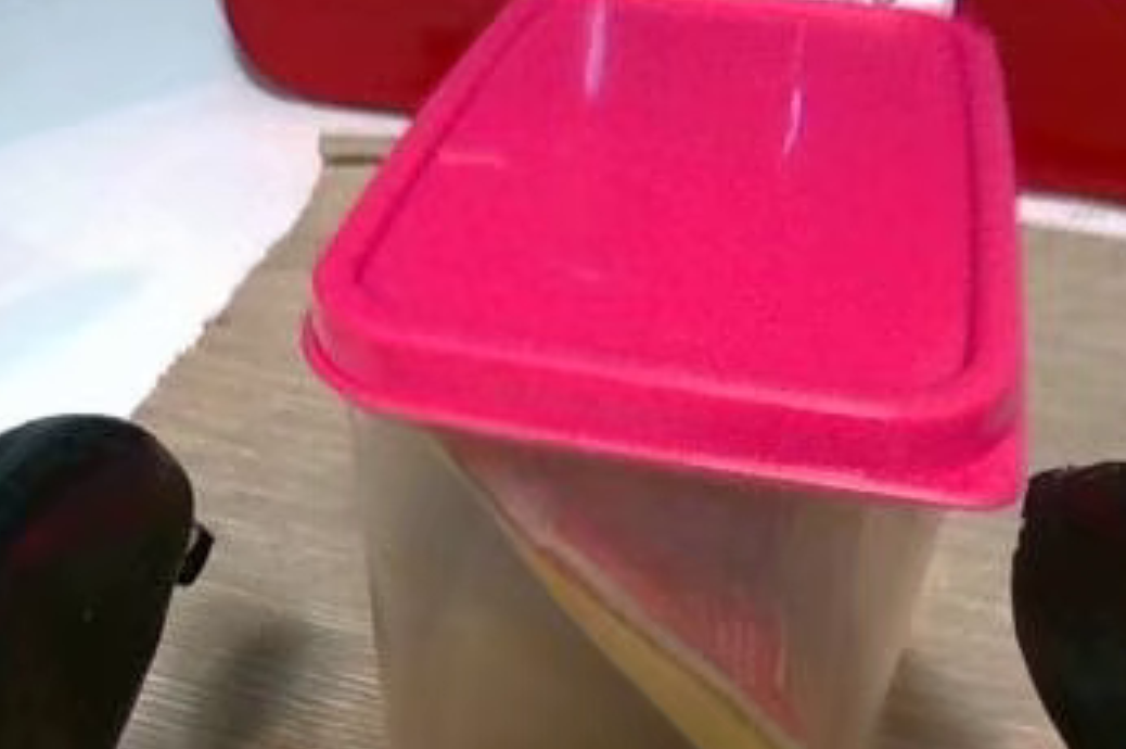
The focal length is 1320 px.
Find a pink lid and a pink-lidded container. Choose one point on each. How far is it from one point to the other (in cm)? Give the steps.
Pink lid: pixel (685, 226), depth ≈ 12.7 cm
Pink-lidded container: pixel (665, 324), depth ≈ 11.3 cm
Gap across the image ≈ 1.1 cm
Depth gap = 12.7 - 11.3 = 1.4 cm
Straight-line distance = √(gap across the image² + depth gap²) = √(1.1² + 1.4²) = 1.8 cm
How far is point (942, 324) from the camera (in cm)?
11.2
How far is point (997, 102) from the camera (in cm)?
15.0
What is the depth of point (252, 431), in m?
0.205
